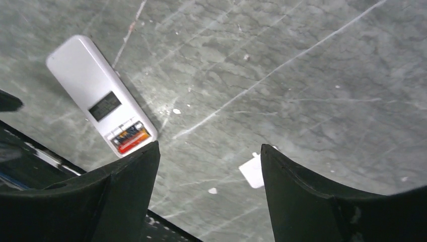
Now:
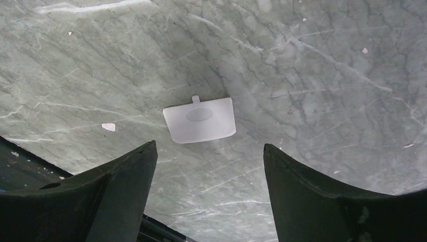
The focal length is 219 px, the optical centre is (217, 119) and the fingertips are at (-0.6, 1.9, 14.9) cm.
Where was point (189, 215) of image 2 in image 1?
out of view
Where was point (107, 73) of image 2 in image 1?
[205, 157]
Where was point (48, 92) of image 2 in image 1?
[180, 177]
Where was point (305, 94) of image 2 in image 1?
[320, 125]
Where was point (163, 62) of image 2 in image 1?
[230, 139]
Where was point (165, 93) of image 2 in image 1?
[236, 157]
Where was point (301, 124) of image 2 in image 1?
[334, 146]
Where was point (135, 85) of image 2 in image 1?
[220, 158]
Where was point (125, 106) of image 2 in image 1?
[218, 173]
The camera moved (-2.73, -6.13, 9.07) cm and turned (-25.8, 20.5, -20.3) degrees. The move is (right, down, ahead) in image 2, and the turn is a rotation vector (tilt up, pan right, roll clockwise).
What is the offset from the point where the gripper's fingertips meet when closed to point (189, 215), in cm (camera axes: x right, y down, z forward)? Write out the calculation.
In image 1: out of view, so can't triangulate
Estimated depth ≈ 26.4 cm
Right of the camera = (x - centre x) · depth / focal length = (189 - 217) · 26.4 / 219 = -3.4 cm
Down from the camera = (y - centre y) · depth / focal length = (215 - 119) · 26.4 / 219 = 11.6 cm
From the fingertips = (right, down, depth) - fingertips = (-3.4, 11.6, 26.4) - (-0.6, 1.9, 14.9) = (-2.8, 9.7, 11.5) cm
Would the fingertips close on that exact spot? no
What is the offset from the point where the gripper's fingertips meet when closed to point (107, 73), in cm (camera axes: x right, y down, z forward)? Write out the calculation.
In image 1: (205, 157)
Lens distortion: small
Corrected for the turn = (205, 157) rotated by (25.8, -20.5, 20.3) degrees = (124, 33)
Shift in y = 33 - 73 = -40 px
Pixels from centre = 33 - 119 = -86 px
Depth = (focal length · move down - pixels from centre · move ahead) / shift = (219 · (-6.13) - (-86) · 9.07) / (-40) = (-1342.47 - (-780.02)) / (-40) = -562.45 / (-40) = 14.1 cm
Right of the camera = (x - centre x) · depth / focal length = (107 - 217) · 14.1 / 219 = -7.1 cm
Down from the camera = (y - centre y) · depth / focal length = (73 - 119) · 14.1 / 219 = -3.0 cm
From the fingertips = (right, down, depth) - fingertips = (-7.1, -3.0, 14.1) - (-0.6, 1.9, 14.9) = (-6.5, -4.9, -0.8) cm
Would the fingertips close on that exact spot? no
